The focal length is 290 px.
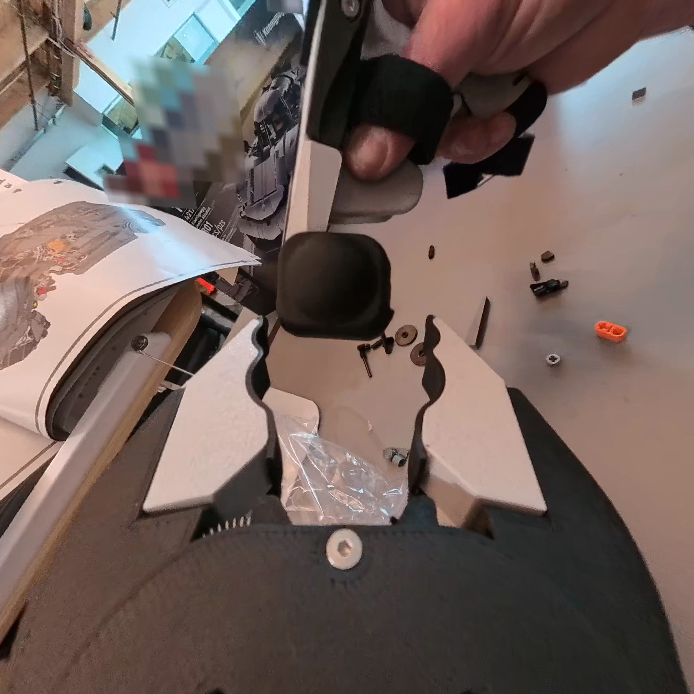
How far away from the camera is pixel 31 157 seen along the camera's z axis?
4690mm

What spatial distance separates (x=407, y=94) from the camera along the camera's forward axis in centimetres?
10.3

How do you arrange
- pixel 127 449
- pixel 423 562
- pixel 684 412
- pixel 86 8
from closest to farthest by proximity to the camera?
pixel 423 562 < pixel 127 449 < pixel 684 412 < pixel 86 8

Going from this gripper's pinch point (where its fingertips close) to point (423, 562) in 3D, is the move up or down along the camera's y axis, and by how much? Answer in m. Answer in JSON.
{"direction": "down", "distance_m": 0.051}

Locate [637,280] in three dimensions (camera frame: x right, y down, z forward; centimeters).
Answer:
(19.1, -4.4, 19.2)

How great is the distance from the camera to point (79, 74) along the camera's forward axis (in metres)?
4.779

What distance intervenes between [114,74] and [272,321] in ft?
23.591

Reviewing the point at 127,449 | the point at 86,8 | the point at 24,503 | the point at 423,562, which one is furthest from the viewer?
the point at 86,8

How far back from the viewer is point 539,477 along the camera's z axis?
0.064 meters

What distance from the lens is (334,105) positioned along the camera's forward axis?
0.104 meters

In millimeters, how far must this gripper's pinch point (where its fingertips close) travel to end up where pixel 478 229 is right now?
227

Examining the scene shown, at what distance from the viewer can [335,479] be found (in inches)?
10.48

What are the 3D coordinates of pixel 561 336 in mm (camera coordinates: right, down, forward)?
(151, -7, 205)

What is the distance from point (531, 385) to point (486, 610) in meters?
0.193

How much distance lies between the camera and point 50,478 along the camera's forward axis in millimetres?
188

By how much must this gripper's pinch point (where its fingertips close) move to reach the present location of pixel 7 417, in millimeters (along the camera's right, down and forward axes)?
(-223, 62, 39)

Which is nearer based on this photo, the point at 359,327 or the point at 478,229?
the point at 359,327

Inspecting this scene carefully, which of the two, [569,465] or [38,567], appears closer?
[569,465]

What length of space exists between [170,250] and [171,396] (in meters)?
0.212

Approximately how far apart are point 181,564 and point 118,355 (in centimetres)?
21.9

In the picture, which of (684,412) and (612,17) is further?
(684,412)

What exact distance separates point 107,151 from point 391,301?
7017 millimetres

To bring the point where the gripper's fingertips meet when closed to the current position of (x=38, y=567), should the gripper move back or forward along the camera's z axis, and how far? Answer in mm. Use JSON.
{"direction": "forward", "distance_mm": 44}

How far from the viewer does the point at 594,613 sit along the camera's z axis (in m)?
0.045

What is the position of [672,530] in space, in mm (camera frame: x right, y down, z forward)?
(152, 86, 136)

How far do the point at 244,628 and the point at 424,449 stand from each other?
4.7 cm

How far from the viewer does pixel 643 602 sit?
4.6 centimetres
